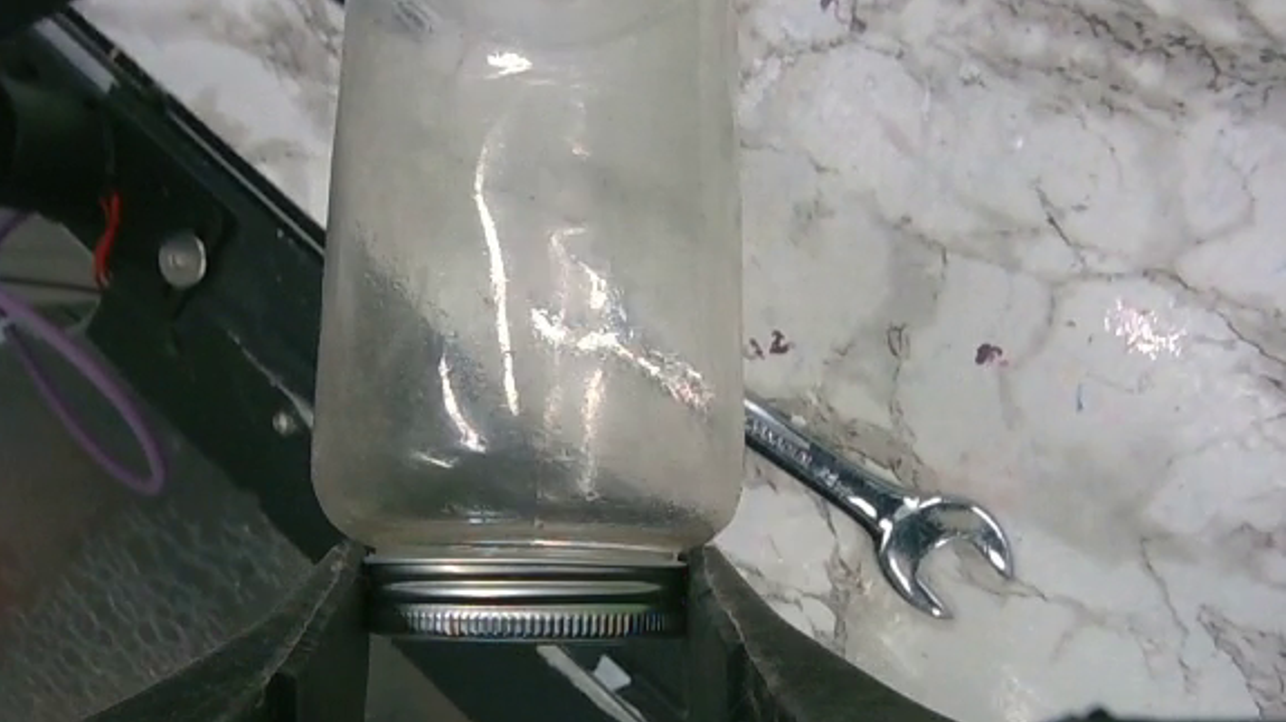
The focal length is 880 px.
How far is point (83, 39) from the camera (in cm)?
46.5
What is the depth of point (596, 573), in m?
0.130
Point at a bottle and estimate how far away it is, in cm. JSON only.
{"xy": [528, 441], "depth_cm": 13.2}
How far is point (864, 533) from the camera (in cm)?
35.8
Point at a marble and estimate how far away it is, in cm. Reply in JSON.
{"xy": [1014, 108], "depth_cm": 32.2}
